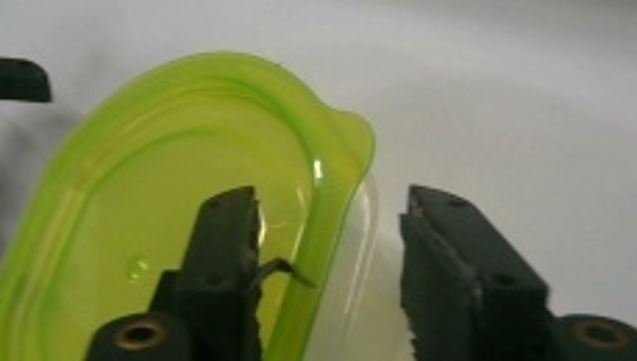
Comparing the spot at x=477, y=329 and the spot at x=607, y=79, the smaller distance from the camera belongs to the spot at x=477, y=329.
Looking at the spot at x=621, y=156 and the spot at x=15, y=15, what sits nearer the lens is the spot at x=621, y=156.
Measured in 3D, the distance from the spot at x=607, y=79 to the spot at x=477, y=329 is 11 centimeters.
Comparing how far the spot at x=610, y=9 and the spot at x=118, y=43 are from the camera, the nearer is the spot at x=610, y=9.
